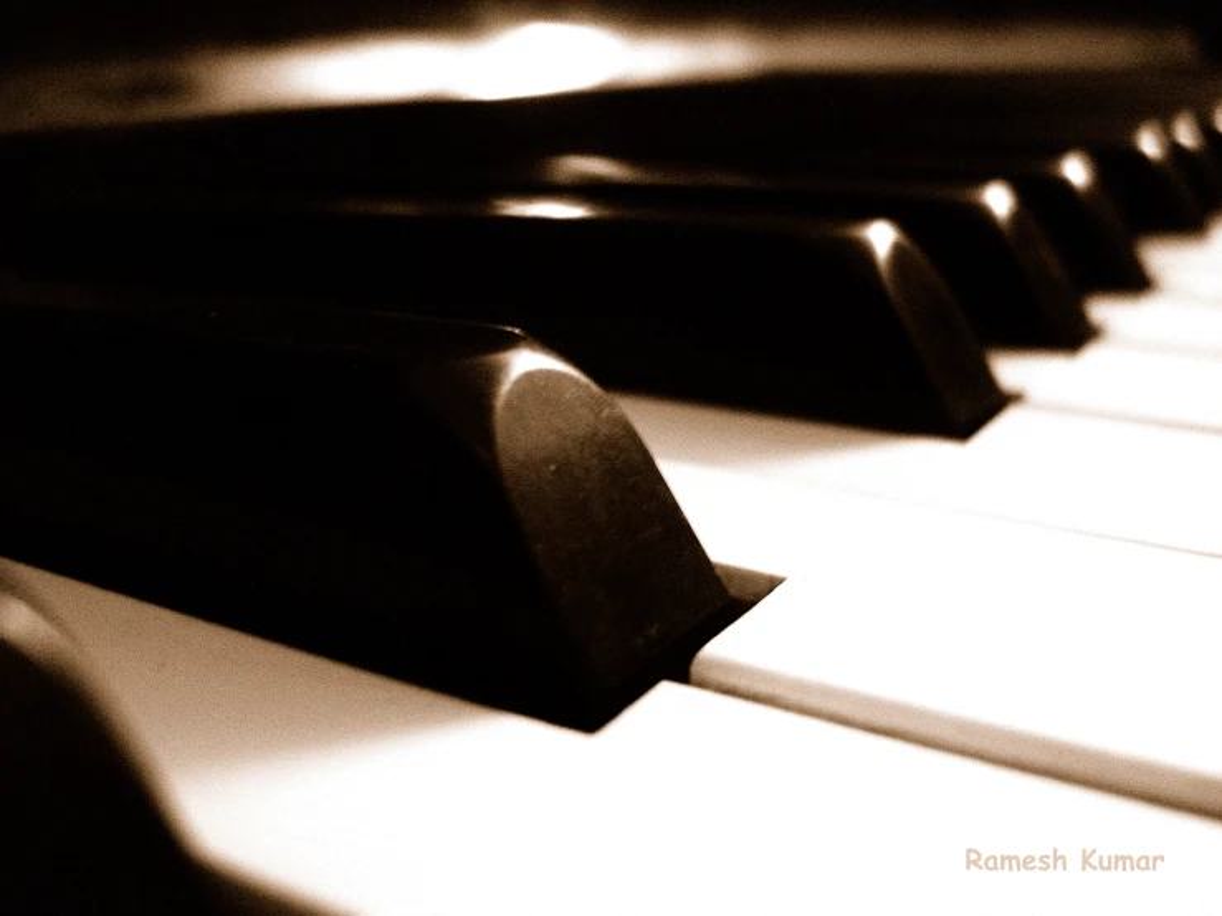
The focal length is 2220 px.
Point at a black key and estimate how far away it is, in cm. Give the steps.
Position in the image: (930, 212)
Edge pixels: (498, 177), (1078, 291)
Span in the image = √((1078 − 498)² + (291 − 177)²) = 591 px
Physical span ≈ 6.5 cm
Distance from the camera = focal length × physical span ÷ span in the image = 2220 × 6.5 ÷ 591 = 24.4 cm
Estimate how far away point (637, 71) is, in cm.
28.9
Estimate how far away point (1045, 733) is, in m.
0.162
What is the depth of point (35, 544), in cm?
18.8
